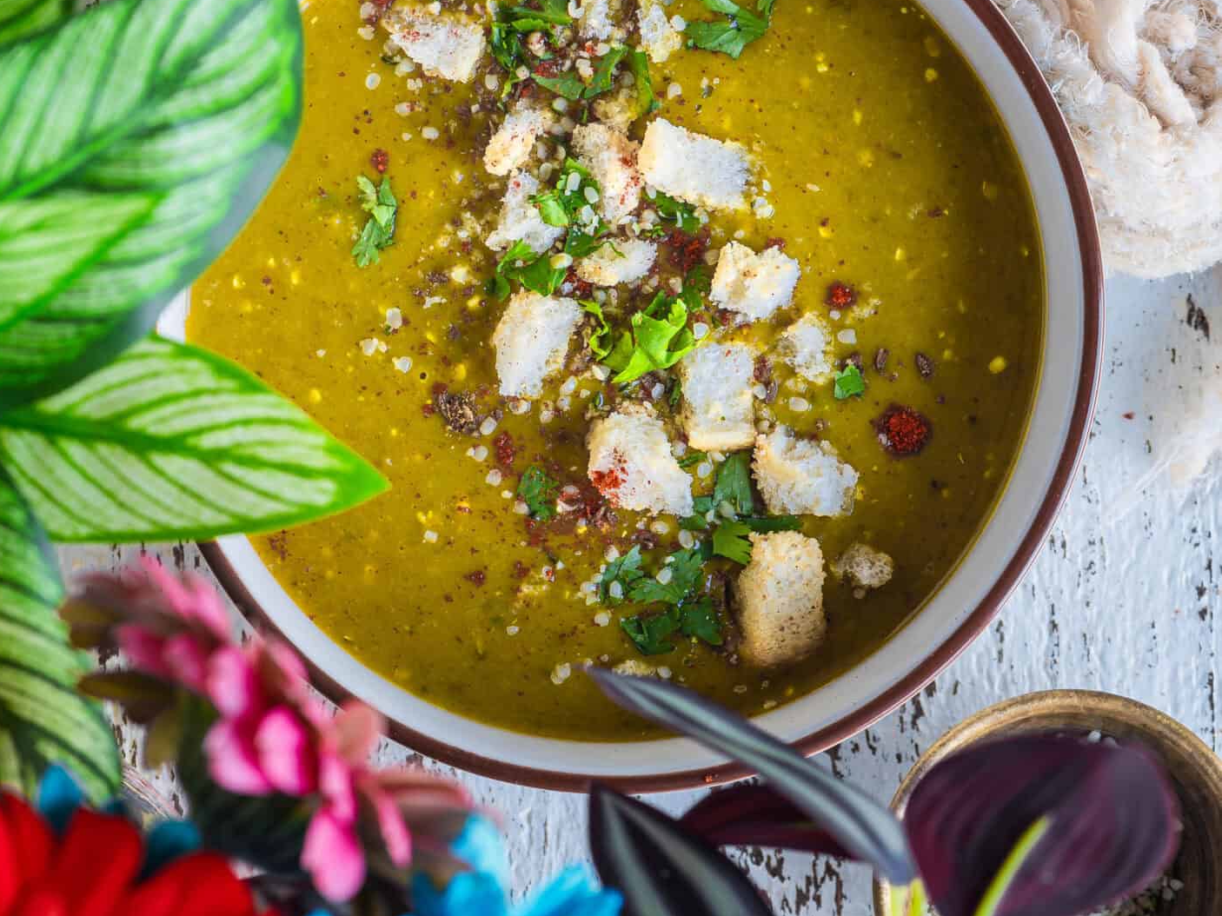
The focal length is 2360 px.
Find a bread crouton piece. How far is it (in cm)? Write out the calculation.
Position in the image: (780, 599)
Edge pixels: (771, 668), (786, 532)
Size in the image = sqrt((786 - 771)**2 + (668 - 532)**2) = 137 px
Real size ~ 2.0 cm
Distance = focal length * real size / size in the image = 2360 * 2.0 / 137 = 34.5 cm
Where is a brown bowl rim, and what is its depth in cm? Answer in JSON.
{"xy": [1073, 189], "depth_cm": 33.3}
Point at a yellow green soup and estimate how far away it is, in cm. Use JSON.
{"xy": [431, 303], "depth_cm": 35.9}
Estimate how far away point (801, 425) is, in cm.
35.6
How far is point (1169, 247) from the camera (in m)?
0.358
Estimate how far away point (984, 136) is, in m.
0.351
